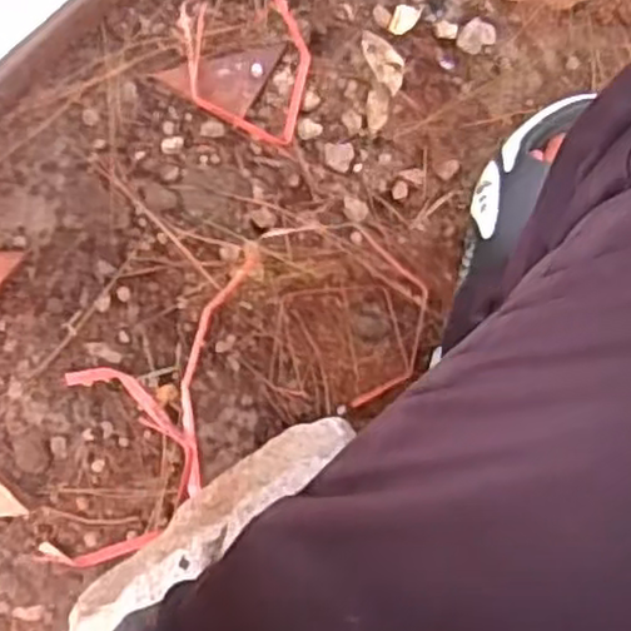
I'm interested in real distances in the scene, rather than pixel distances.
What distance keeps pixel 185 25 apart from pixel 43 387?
0.252 metres

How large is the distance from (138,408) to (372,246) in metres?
0.187

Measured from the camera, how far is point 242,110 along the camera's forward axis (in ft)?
1.883

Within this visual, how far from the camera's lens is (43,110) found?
22.65 inches

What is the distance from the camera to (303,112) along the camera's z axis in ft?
1.917

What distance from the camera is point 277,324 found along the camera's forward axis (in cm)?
59.0

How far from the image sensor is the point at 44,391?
59.0 cm

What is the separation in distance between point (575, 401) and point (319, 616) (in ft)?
0.361

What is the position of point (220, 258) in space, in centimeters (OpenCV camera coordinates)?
(-6.2, -3.8, 58.8)

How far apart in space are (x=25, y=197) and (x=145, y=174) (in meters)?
0.078

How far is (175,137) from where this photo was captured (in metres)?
0.583

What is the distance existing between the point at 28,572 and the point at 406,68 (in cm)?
41.2

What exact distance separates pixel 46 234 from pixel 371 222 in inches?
8.27

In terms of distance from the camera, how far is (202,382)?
0.595m

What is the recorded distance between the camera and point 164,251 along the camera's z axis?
0.582m

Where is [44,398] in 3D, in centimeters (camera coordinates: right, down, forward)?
(-17.5, 5.3, 59.1)

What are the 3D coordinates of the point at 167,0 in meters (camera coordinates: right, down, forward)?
(-0.096, -0.205, 0.576)

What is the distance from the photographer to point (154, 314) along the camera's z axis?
0.589m
